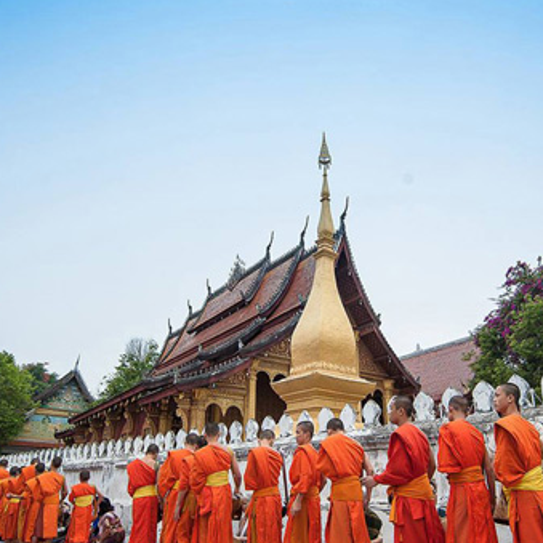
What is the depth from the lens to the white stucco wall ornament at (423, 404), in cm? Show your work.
Edges: (421, 390), (421, 421)
Actual size across the line of sight ≈ 26.6 cm
Apparent size = 421 - 390 = 31 px
Focal length ≈ 570 px
Depth = focal length × actual size / apparent size = 570 × 26.6 / 31 = 489.1 cm
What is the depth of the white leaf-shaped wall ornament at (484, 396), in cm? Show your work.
Edges: (482, 380), (482, 412)
Actual size across the line of sight ≈ 25.5 cm
Apparent size = 412 - 380 = 32 px
Depth = focal length × actual size / apparent size = 570 × 25.5 / 32 = 454.2 cm
